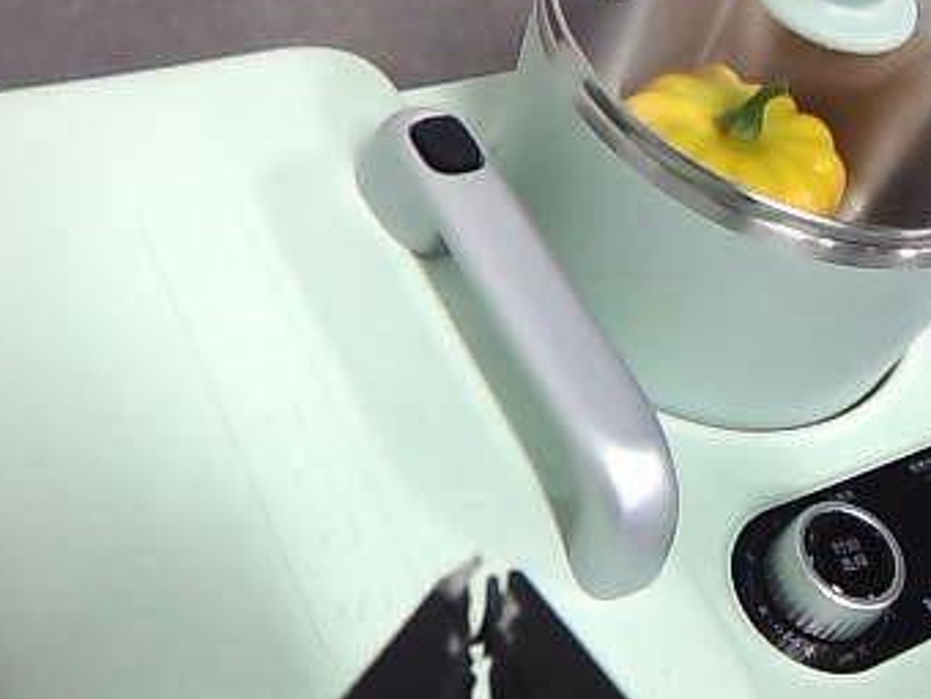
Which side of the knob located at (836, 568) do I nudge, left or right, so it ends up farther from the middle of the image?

left

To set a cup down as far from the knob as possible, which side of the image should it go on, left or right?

left

